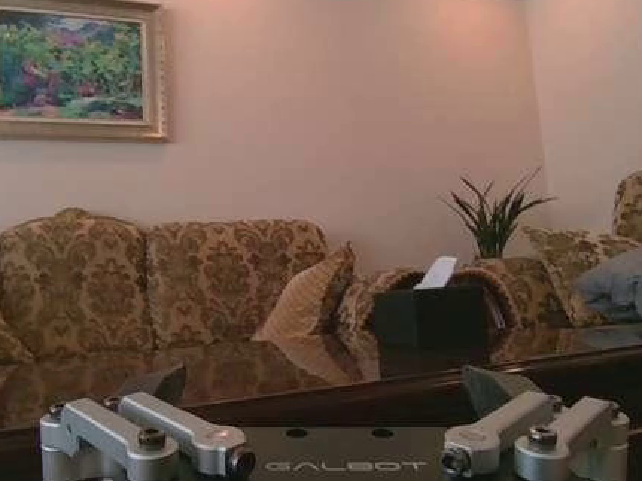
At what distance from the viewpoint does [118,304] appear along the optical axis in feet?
6.952

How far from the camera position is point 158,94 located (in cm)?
259.3

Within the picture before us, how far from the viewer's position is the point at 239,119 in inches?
107.95

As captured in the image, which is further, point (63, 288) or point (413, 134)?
point (413, 134)

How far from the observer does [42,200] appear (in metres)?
2.361

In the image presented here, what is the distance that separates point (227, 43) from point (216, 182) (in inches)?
26.89

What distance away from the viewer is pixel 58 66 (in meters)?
2.445

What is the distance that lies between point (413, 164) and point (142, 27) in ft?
4.874

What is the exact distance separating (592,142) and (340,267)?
1.879 m

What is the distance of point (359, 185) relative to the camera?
9.649 feet

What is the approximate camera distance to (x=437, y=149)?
3.153 m

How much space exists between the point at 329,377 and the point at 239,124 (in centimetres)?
229.1

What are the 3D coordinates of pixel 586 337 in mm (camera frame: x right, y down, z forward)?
(362, 133, 809)

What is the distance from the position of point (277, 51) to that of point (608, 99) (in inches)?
67.08

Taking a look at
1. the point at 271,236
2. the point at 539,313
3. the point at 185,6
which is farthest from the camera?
the point at 185,6

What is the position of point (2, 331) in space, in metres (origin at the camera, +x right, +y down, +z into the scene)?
(-1.035, 0.296, 1.842)

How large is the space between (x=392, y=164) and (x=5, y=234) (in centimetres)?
182.9

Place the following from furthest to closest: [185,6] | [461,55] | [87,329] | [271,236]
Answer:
[461,55], [185,6], [271,236], [87,329]

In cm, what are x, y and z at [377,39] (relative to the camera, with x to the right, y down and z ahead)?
(29.7, -106.4, 310.4)

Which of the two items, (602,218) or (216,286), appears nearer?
(216,286)

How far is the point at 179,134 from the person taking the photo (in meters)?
2.622

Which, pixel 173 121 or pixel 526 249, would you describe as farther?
pixel 526 249

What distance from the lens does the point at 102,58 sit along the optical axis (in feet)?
8.263
